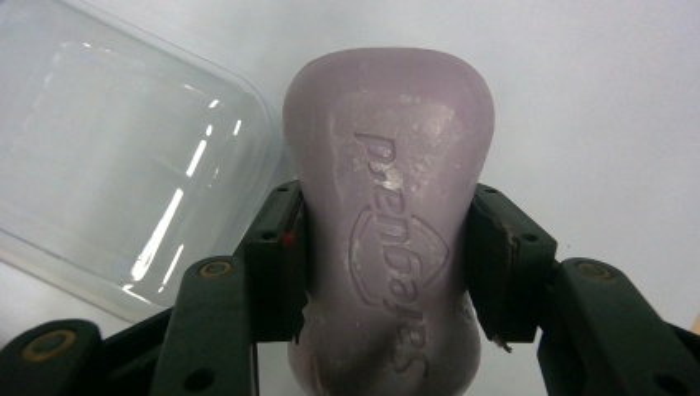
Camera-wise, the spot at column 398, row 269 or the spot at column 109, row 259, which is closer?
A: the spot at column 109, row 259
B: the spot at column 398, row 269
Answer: B: the spot at column 398, row 269
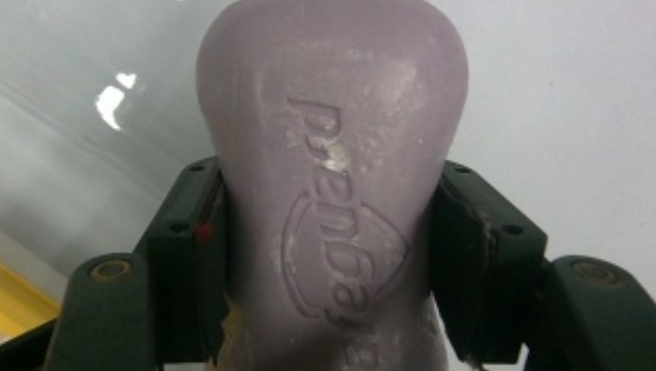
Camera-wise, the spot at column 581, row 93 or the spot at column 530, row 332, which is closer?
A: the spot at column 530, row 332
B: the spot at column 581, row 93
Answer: A: the spot at column 530, row 332
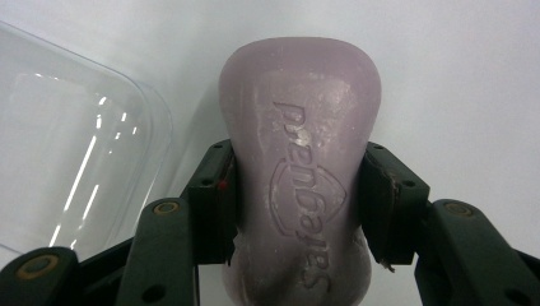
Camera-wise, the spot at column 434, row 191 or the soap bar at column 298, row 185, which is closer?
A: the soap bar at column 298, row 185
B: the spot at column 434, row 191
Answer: A: the soap bar at column 298, row 185
